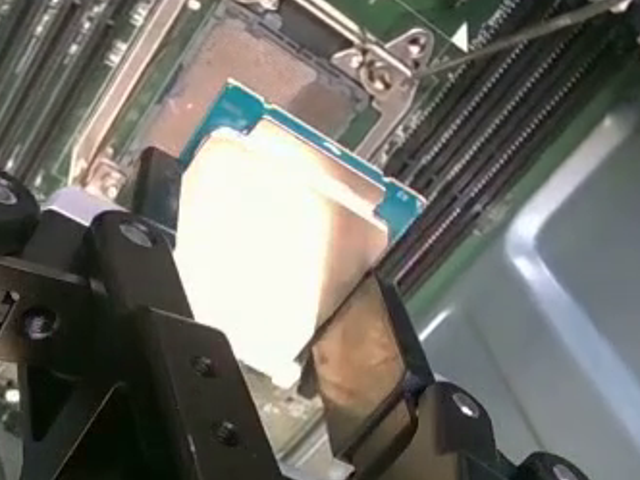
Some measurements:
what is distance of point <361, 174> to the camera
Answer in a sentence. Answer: Point <361, 174> sits 0.143 m from the camera.
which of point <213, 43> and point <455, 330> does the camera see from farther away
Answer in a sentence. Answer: Of point <213, 43> and point <455, 330>, the one sitting further away is point <455, 330>.
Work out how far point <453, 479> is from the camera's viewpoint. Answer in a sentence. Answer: Measured from the camera, point <453, 479> is 0.100 m away.
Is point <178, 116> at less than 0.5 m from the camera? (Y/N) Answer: Y
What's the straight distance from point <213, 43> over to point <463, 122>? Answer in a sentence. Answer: The segment joining point <213, 43> and point <463, 122> has a length of 0.078 m.
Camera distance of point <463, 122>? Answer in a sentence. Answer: From the look of it, point <463, 122> is 0.234 m from the camera.
